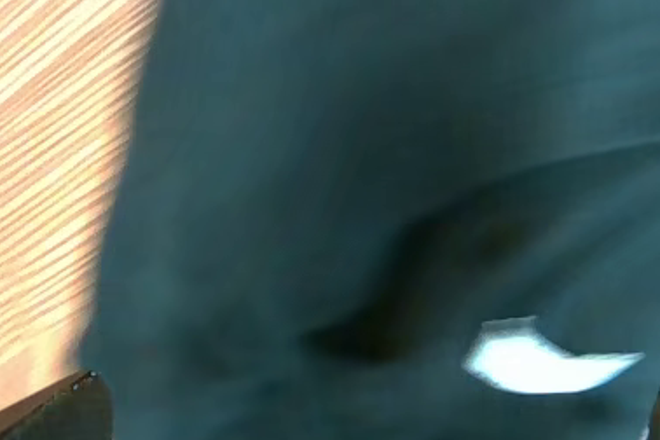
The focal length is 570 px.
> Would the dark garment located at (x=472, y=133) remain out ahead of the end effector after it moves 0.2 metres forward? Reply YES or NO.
NO.
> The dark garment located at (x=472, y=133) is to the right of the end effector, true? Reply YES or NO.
YES.
